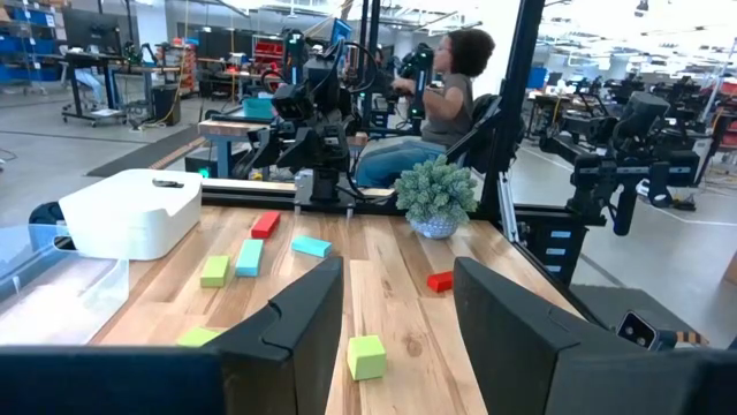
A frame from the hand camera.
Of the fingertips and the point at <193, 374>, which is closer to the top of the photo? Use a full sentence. The fingertips are nearer the top of the photo than the point at <193, 374>.
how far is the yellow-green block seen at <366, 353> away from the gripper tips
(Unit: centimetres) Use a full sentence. The yellow-green block seen at <366, 353> sits 27.6 centimetres from the gripper's fingertips.
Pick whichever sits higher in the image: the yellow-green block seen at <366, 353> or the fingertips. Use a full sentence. In the image, the fingertips appear higher than the yellow-green block seen at <366, 353>.
